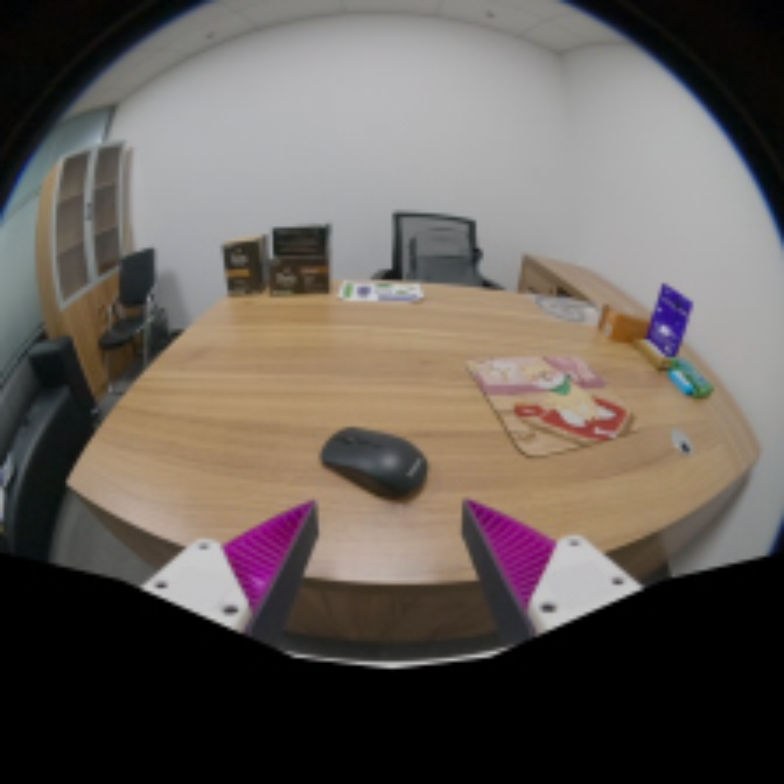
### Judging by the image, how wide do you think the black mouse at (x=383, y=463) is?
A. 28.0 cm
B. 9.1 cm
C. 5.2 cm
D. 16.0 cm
C. 5.2 cm

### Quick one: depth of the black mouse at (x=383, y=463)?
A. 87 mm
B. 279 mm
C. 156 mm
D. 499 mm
B. 279 mm

